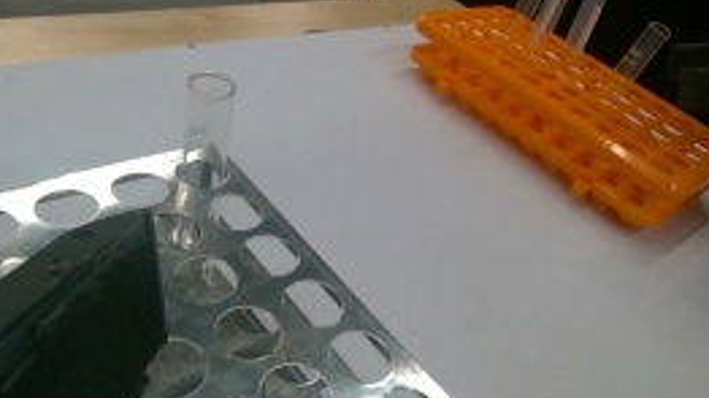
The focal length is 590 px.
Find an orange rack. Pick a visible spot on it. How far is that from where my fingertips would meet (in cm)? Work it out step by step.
Where the fingertips would meet: at (441, 230), depth ≈ 11.2 cm
Orange rack: at (639, 158), depth ≈ 37.5 cm
Forward = object depth - fingertip depth = 37.5 - 11.2 = 26.3 cm
Right of the fingertips ≈ 15.0 cm
Down from the fingertips ≈ -4.1 cm
Straight-line distance = √(forward² + right² + down²) = √(26.3² + 15.0² + (-4.1)²) = 30.6 cm
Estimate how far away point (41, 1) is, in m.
1.74
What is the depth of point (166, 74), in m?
0.39
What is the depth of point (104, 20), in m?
0.47
